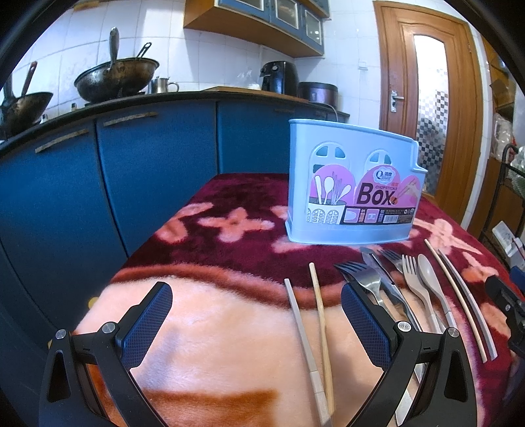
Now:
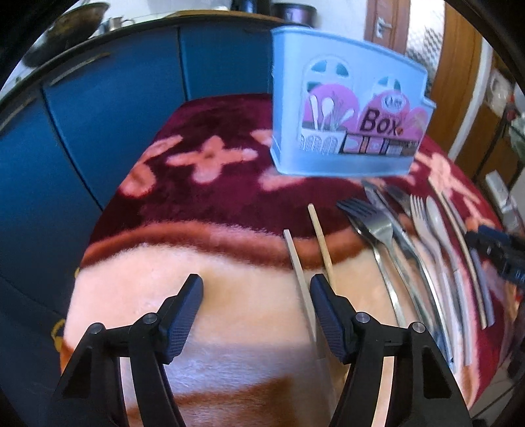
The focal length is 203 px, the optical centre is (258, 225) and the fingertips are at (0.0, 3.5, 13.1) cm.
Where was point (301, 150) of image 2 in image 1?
[308, 222]
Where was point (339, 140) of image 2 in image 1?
[339, 212]
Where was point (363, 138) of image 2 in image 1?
[360, 210]
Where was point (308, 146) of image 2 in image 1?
[314, 218]
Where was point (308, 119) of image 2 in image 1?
[314, 196]
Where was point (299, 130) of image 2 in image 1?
[307, 205]
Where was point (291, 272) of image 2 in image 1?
[289, 310]
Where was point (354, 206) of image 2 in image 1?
[350, 266]
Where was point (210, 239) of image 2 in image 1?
[227, 280]
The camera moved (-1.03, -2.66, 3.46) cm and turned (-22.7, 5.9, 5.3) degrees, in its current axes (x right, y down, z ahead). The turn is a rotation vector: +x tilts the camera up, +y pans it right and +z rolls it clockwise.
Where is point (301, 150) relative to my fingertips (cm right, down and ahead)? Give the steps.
In image 1: (308, 222)
Lens distortion: too large to triangulate
Depth by eye ≈ 17.5 cm
Right of the camera ≈ 4.0 cm
Down from the camera ≈ -6.8 cm
From the fingertips = (right, down, depth) − fingertips = (4.0, -6.8, 17.5) − (0.0, 3.5, 13.1) = (4.0, -10.3, 4.4) cm
Between the fingers? no
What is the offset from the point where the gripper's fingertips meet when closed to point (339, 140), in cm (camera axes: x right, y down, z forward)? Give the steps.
In image 1: (339, 212)
Lens distortion: too large to triangulate
Depth by eye ≈ 16.4 cm
Right of the camera ≈ 7.4 cm
Down from the camera ≈ -7.8 cm
From the fingertips = (right, down, depth) − fingertips = (7.4, -7.8, 16.4) − (0.0, 3.5, 13.1) = (7.4, -11.3, 3.3) cm
Between the fingers? no
